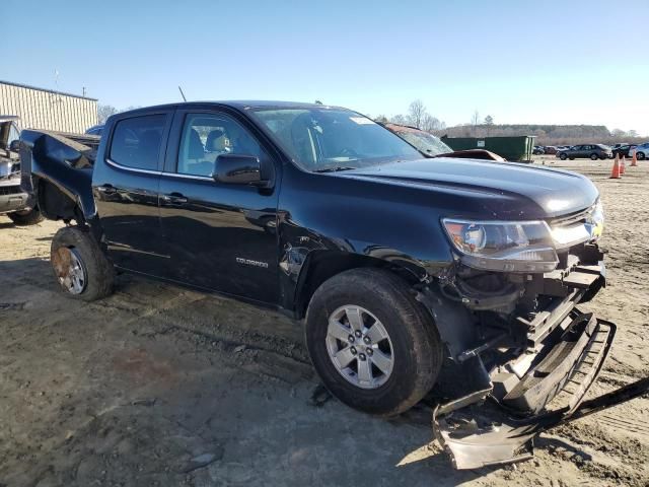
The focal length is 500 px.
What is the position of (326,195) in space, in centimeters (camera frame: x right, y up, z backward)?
(1, 31, -314)

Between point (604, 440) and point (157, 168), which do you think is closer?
point (604, 440)

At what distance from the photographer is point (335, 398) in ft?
10.7

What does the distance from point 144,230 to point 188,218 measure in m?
0.66

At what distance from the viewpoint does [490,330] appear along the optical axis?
2.84 meters

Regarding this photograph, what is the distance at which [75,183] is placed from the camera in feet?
16.9

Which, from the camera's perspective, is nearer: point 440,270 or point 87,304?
point 440,270

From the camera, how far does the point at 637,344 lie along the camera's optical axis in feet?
12.8

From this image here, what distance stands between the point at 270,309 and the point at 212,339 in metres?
0.86

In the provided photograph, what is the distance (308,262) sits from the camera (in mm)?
3252

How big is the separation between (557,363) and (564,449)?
19.9 inches

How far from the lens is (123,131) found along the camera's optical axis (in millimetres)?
4664

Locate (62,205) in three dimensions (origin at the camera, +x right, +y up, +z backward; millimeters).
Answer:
(-2965, 430, -5602)

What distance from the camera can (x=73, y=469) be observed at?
102 inches

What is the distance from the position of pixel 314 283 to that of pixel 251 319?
1.43 m

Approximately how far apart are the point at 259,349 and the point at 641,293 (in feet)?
12.9

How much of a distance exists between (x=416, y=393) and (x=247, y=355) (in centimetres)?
157

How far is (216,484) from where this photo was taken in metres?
2.49

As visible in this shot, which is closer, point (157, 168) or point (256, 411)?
point (256, 411)

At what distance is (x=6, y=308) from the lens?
5020mm

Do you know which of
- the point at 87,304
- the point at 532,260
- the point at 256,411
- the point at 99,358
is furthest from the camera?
the point at 87,304

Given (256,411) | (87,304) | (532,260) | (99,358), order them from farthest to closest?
(87,304), (99,358), (256,411), (532,260)

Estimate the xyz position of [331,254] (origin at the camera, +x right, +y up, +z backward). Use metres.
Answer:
(0.04, -0.07, -3.16)
